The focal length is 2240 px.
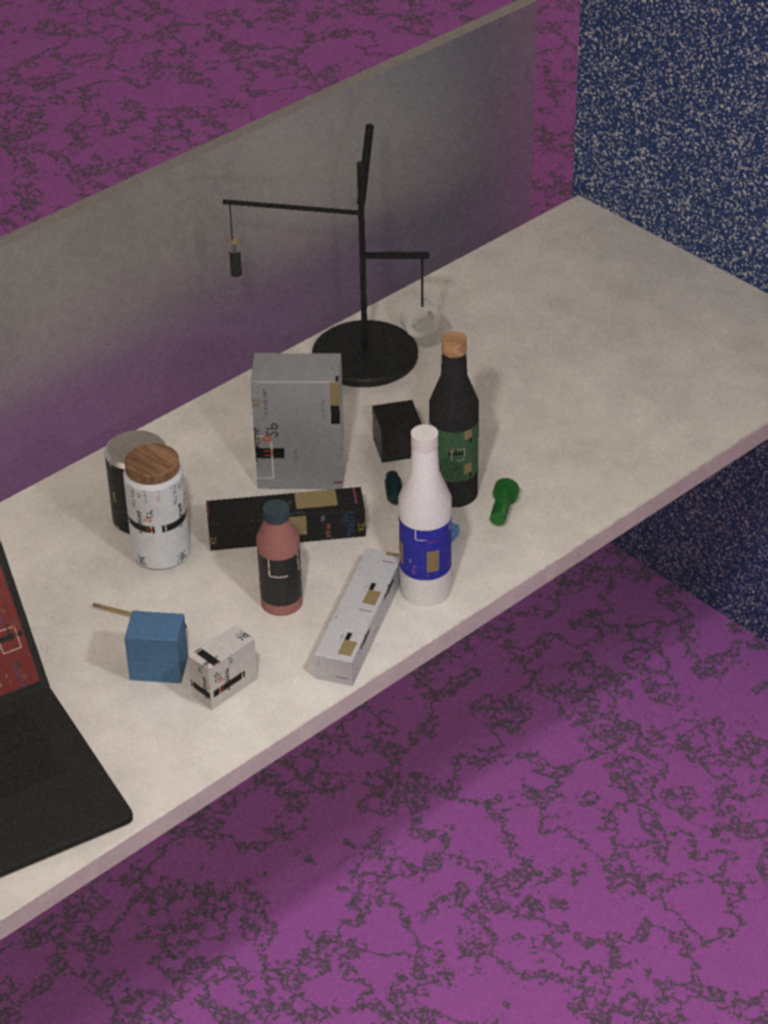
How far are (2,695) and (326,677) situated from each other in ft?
1.174

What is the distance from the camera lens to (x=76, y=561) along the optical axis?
2668 mm

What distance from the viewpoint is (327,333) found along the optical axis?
118.10 inches

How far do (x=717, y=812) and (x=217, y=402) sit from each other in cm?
92.4

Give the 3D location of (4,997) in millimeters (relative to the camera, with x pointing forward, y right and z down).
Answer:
(2927, -496, 635)

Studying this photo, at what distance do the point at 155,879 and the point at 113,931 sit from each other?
10.3 centimetres

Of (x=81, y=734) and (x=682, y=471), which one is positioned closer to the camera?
(x=81, y=734)

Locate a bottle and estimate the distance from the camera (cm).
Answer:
[279,561], 253.4 cm

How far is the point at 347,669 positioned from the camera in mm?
2480

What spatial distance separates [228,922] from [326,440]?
0.721 meters

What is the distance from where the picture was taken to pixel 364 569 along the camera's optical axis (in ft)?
8.501

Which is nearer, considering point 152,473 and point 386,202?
point 152,473

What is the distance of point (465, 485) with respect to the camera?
271.6 cm

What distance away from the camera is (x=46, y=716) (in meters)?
2.450

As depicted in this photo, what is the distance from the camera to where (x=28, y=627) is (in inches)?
97.47

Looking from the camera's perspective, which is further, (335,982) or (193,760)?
(335,982)

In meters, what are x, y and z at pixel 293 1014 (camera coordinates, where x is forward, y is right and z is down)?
(2.898, -0.117, 0.651)

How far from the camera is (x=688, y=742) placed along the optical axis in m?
3.264
